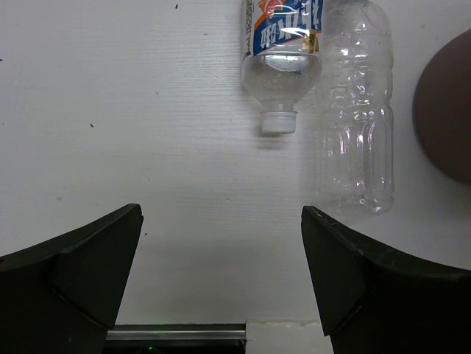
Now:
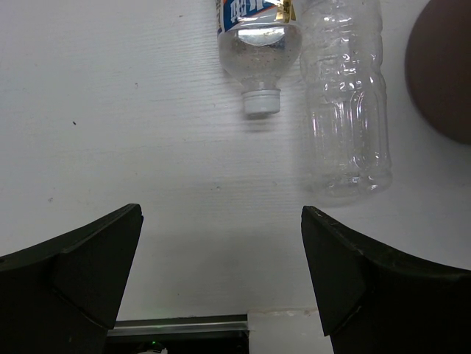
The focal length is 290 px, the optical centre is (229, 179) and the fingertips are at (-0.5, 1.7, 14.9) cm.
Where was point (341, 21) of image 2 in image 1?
[358, 56]
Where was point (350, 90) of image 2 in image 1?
[363, 119]
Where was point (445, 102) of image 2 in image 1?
[443, 138]
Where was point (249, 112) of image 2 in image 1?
[267, 131]
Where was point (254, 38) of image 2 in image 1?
[280, 64]
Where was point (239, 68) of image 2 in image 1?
[261, 89]
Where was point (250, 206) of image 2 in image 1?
[257, 218]
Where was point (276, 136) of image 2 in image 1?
[286, 154]
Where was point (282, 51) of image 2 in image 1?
[304, 78]
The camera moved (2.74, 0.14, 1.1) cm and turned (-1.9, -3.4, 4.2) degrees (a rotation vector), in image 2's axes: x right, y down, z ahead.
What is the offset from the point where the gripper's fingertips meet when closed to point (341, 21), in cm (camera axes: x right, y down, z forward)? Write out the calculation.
Same point in image 1: (358, 56)
Lens distortion: small
With the camera's turn undone = (358, 56) rotated by (1.9, 3.4, -4.2) degrees = (371, 31)
Disparity in x = 371 - 341 = 30 px
Pixels from centre = 371 - 229 = 142 px
Depth = (focal length · move right - pixels from centre · move ahead) / disparity = (290 · 2.74 - 142 · 1.1) / 30 = (794.6 - 156.2) / 30 = 638.4 / 30 = 21.3 cm
Right of the camera ≈ 8.3 cm
Down from the camera ≈ -11.8 cm
Offset = (right, down, depth) - fingertips = (8.3, -11.8, 21.3) - (-0.5, 1.7, 14.9) = (8.8, -13.5, 6.4) cm
Between the fingers? no
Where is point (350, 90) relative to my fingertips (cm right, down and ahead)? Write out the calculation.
Same point in image 1: (363, 119)
Lens distortion: small
With the camera's turn undone = (363, 119) rotated by (1.9, 3.4, -4.2) degrees = (380, 96)
Disparity in x = 380 - 350 = 30 px
Pixels from centre = 380 - 229 = 151 px
Depth = (focal length · move right - pixels from centre · move ahead) / disparity = (290 · 2.74 - 151 · 1.1) / 30 = (794.6 - 166.1) / 30 = 628.5 / 30 = 20.9 cm
Right of the camera = (x - centre x) · depth / focal length = (350 - 229) · 20.9 / 290 = 8.7 cm
Down from the camera = (y - centre y) · depth / focal length = (90 - 179) · 20.9 / 290 = -6.4 cm
Offset = (right, down, depth) - fingertips = (8.7, -6.4, 20.9) - (-0.5, 1.7, 14.9) = (9.2, -8.1, 6.0) cm
Between the fingers? no
